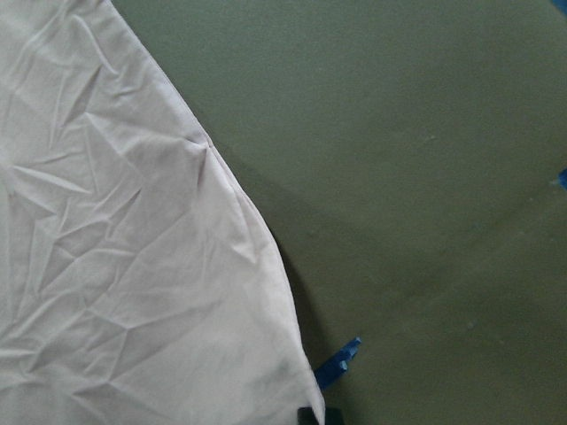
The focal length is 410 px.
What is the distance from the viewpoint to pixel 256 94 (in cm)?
21.8

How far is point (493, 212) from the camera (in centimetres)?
19.4

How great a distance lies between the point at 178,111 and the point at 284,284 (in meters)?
0.11

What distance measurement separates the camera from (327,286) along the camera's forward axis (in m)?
0.21

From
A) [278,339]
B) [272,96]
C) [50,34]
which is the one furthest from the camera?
[50,34]

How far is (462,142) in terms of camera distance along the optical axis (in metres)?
0.20

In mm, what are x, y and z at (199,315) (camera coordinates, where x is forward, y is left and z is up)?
(219, 45, -56)

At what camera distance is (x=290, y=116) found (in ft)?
0.70

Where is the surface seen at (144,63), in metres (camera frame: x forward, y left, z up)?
(0.229, 0.078, 0.083)

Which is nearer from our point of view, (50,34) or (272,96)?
(272,96)

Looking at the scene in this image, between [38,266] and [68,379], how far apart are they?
0.07 meters

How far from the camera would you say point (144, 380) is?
8.79 inches

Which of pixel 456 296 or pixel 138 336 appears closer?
pixel 456 296

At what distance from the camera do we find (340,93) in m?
0.21

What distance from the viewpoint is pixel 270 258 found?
205mm

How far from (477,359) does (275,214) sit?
119 mm

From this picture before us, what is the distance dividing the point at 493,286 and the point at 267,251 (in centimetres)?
10.9

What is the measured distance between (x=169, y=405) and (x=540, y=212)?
211 mm

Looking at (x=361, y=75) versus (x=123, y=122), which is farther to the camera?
(x=123, y=122)

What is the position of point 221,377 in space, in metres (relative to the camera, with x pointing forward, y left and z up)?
(0.212, 0.032, -0.086)

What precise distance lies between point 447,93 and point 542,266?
93mm

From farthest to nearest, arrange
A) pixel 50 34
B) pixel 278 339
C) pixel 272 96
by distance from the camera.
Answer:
pixel 50 34
pixel 272 96
pixel 278 339

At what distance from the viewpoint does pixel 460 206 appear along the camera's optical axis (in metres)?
0.20
